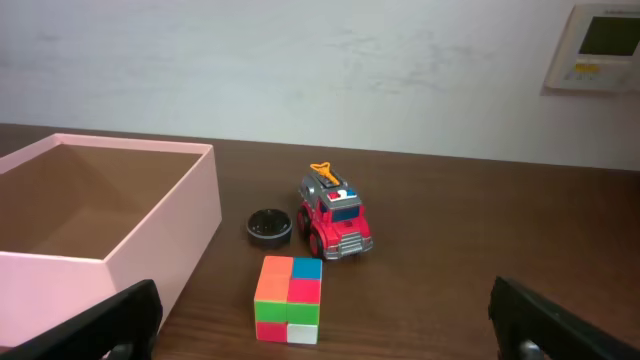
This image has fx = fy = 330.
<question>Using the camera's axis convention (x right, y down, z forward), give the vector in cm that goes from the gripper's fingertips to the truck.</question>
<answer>[1.6, 0.9, 24.8]</answer>
